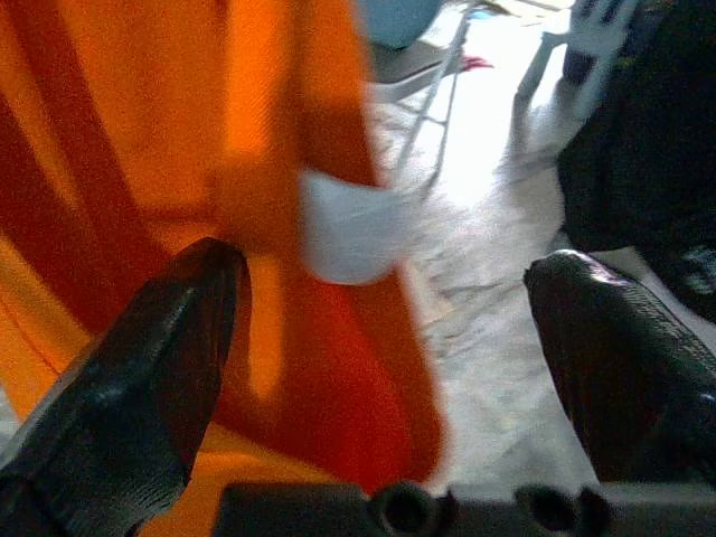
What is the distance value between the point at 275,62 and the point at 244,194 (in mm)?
27

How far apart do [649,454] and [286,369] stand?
0.078 meters

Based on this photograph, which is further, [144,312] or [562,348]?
[562,348]

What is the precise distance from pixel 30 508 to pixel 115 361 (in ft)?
0.057

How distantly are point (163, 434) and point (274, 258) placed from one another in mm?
46

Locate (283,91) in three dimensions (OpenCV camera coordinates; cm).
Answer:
(-1.5, -3.4, 9.0)

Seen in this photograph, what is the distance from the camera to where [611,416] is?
0.070m

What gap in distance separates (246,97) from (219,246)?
0.098ft

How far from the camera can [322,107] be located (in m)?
0.097

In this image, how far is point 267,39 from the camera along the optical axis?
87 mm

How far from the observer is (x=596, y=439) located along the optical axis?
0.074 m

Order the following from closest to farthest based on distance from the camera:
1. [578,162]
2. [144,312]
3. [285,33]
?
[144,312]
[285,33]
[578,162]

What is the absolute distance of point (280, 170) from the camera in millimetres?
94

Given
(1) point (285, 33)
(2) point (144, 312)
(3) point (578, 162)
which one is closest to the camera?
(2) point (144, 312)

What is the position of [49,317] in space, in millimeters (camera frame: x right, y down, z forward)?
(-57, 10, 82)

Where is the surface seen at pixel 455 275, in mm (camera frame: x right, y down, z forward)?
(209, 29, 993)

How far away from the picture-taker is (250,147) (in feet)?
0.298

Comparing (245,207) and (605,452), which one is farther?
(245,207)

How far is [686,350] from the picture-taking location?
6.2 cm

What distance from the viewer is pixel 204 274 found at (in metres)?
0.077

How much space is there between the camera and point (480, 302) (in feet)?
3.178

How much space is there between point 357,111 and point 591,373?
6.9 centimetres

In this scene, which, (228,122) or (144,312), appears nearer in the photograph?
(144,312)
